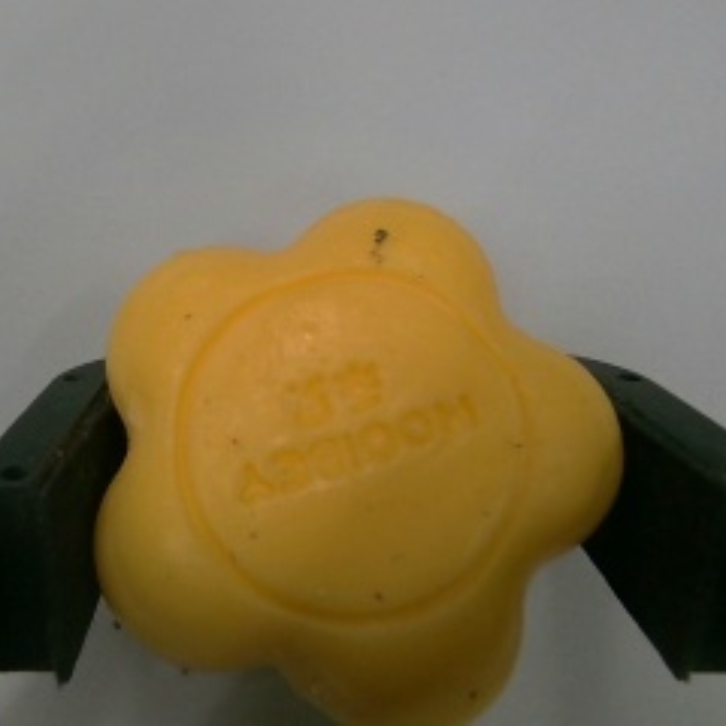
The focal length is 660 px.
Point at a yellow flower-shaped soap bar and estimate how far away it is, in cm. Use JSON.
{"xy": [373, 461], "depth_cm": 6.6}
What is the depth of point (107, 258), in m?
0.118
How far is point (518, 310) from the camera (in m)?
0.114
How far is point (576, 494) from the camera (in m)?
0.071
